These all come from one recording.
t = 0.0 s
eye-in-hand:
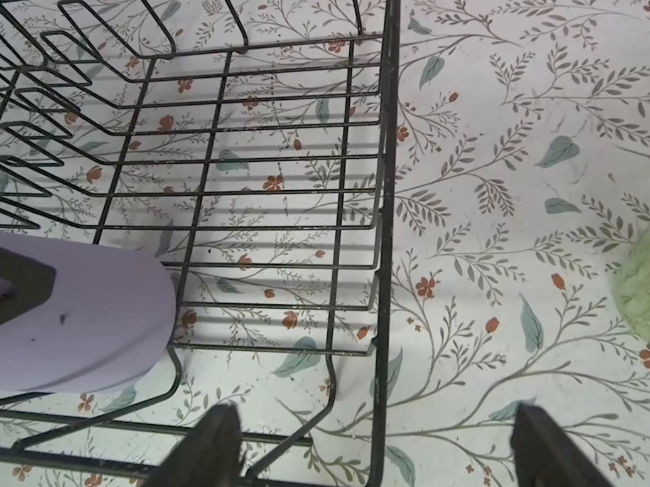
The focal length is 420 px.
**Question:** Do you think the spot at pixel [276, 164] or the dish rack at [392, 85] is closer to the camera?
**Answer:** That would be the dish rack at [392, 85].

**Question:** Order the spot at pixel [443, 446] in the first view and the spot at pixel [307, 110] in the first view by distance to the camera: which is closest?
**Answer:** The spot at pixel [443, 446] in the first view is closest.

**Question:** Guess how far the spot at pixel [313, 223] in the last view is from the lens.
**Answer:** It's about 32.2 cm away.

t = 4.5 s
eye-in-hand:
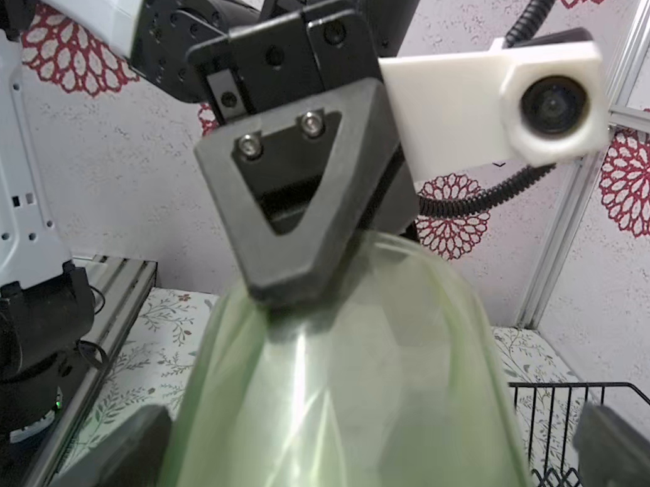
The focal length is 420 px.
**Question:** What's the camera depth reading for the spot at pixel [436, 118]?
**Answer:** 15.0 cm, roughly.

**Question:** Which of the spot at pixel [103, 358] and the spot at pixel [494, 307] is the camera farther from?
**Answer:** Farther: the spot at pixel [494, 307]

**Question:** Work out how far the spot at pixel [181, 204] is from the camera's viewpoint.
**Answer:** Its depth is about 72.3 cm.

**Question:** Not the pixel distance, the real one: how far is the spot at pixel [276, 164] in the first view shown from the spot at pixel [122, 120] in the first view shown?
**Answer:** The distance is about 16.7 cm.

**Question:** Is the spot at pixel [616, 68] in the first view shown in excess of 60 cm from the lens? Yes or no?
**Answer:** No.

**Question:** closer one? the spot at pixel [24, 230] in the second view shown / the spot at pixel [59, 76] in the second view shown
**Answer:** The spot at pixel [24, 230] in the second view shown.

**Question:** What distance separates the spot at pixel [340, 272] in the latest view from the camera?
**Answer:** Close to 9.6 cm.

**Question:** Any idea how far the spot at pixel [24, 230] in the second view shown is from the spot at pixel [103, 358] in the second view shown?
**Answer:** That's roughly 21.5 cm.

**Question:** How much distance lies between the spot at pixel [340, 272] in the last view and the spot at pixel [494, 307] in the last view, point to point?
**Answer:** 86.9 cm or so.

